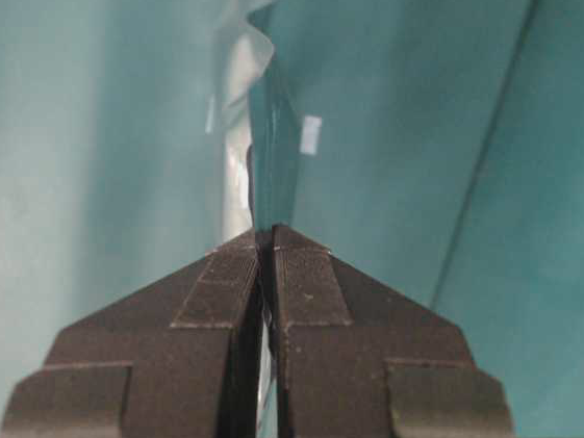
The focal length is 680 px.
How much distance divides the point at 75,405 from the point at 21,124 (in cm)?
25.8

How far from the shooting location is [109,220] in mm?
332

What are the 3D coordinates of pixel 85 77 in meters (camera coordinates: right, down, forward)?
(-0.092, -0.063, 0.302)

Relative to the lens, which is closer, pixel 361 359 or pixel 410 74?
pixel 361 359

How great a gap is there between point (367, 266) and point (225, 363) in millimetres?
276

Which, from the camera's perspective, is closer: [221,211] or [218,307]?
[218,307]

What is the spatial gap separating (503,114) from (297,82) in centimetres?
10.3

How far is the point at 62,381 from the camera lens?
0.260ft

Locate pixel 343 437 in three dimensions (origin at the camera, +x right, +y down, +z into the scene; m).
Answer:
(0.006, 0.025, 0.077)

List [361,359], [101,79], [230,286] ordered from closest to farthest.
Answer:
[361,359], [230,286], [101,79]

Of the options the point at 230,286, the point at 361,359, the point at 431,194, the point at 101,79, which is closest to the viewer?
the point at 361,359

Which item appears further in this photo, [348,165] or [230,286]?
[348,165]

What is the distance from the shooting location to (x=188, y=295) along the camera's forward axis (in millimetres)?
104

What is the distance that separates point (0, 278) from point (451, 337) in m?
0.30

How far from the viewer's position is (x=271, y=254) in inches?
5.51

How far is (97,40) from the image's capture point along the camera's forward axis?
0.970 ft

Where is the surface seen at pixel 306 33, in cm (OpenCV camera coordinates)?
(0.7, -8.3, 30.4)

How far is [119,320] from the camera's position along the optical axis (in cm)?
9.3

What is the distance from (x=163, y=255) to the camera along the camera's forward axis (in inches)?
13.51

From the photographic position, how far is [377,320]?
0.09m

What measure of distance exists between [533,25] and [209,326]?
0.899ft

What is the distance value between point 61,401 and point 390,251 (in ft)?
0.95

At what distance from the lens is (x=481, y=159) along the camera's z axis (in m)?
0.34
